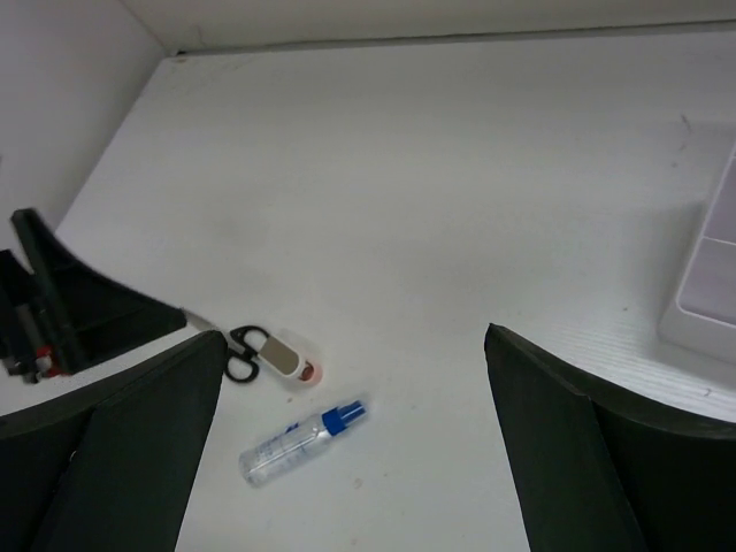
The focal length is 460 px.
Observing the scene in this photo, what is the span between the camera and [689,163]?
1.373 feet

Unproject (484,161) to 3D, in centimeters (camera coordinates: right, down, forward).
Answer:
(12.5, -12.9, 49.7)

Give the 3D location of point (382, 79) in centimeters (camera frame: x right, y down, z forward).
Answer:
(1.6, -26.6, 60.3)

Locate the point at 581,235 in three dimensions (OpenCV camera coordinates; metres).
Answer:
(0.199, -0.042, 0.427)

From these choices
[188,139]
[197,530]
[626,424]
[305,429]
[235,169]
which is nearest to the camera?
[626,424]

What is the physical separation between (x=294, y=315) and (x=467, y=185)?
0.235 m

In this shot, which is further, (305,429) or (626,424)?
(305,429)

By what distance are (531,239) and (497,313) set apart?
3.23 inches

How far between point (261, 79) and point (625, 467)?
0.741 meters

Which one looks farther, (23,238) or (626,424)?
(23,238)

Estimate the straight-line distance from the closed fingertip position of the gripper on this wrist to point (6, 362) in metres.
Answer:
0.268

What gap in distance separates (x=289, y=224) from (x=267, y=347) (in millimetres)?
167

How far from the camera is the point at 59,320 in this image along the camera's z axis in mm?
262

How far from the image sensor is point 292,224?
554mm

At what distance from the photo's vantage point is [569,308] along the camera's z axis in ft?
1.323

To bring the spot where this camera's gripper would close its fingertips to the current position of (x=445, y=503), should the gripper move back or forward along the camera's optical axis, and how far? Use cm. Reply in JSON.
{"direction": "forward", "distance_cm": 22.5}

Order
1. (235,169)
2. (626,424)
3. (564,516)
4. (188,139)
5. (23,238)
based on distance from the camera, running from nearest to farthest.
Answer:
(626,424) < (564,516) < (23,238) < (235,169) < (188,139)

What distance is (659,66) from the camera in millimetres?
470

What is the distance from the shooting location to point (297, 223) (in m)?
0.552

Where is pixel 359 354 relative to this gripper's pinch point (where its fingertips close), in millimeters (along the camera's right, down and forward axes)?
(-6, 56, 306)

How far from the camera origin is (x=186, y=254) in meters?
0.596

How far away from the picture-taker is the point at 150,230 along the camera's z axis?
2.103ft

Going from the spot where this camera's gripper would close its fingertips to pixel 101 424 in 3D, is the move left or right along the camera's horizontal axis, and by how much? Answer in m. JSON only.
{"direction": "left", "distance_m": 0.043}

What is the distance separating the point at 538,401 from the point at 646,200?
0.397 meters

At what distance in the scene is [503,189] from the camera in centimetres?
47.5

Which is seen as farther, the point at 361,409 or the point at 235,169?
the point at 235,169

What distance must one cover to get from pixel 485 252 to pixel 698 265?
7.01 inches
